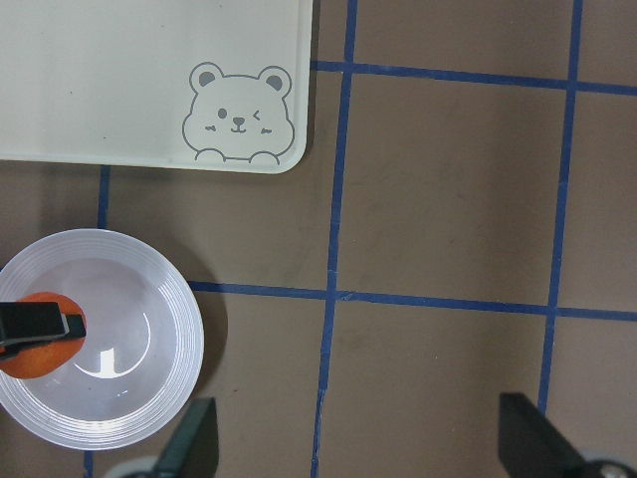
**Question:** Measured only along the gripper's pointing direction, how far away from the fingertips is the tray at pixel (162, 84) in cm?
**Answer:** 33.7cm.

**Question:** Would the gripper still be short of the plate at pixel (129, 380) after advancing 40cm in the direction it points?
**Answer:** No.

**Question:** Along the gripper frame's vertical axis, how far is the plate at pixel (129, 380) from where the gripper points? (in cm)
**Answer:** 12.1cm down.

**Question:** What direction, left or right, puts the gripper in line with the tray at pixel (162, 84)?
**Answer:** Left.

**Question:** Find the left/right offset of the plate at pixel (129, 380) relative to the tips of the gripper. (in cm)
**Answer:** 21.5cm left.

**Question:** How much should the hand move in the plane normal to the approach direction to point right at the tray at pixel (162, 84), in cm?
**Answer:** 17.7cm left and 18.9cm up.

